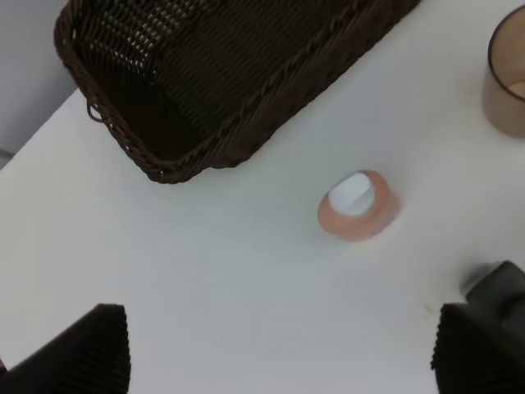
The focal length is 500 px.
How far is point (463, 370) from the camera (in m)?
0.101
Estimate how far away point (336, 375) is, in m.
0.397
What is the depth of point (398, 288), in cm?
39.6
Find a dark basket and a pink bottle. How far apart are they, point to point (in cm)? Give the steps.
Dark basket: at (189, 164), depth ~ 36.6 cm
Pink bottle: at (358, 206), depth ~ 32.2 cm
Difference in the image plane ~ 11.9 cm
Depth difference = 36.6 - 32.2 = 4.4 cm
Total distance = sqrt(difference in the image plane**2 + depth difference**2) = sqrt(11.9**2 + 4.4**2) = 12.7 cm
